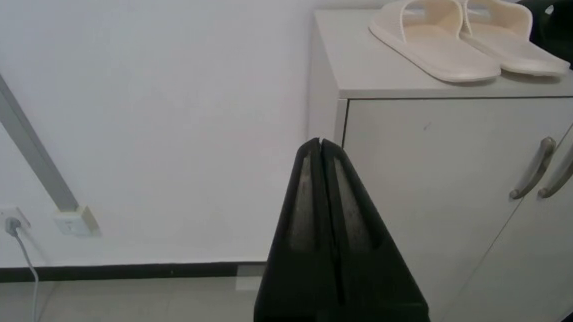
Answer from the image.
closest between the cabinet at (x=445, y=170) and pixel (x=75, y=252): The cabinet at (x=445, y=170).
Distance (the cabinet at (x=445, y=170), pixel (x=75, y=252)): 101.0 centimeters.
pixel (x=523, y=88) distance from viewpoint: 33.8 centimeters.
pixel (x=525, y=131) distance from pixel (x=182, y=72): 56.6 centimeters.
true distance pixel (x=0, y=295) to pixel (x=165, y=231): 57.0 centimeters.
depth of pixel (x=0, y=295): 97.5 centimeters.
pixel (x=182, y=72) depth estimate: 63.1 centimeters.
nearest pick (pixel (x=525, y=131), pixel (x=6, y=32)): Pixel (x=525, y=131).
